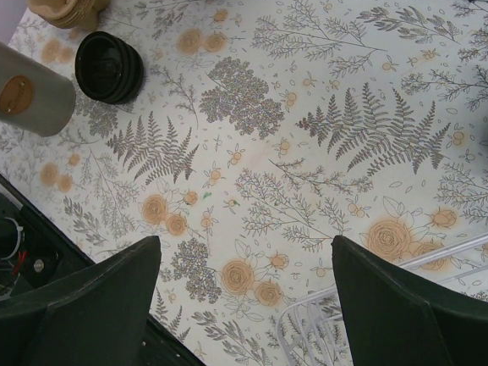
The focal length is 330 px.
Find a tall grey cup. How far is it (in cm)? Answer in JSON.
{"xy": [20, 96], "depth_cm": 45.1}
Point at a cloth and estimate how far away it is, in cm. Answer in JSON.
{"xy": [243, 240], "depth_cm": 39.5}
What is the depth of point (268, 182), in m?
0.393
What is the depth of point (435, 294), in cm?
8.2
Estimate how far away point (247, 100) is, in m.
0.418
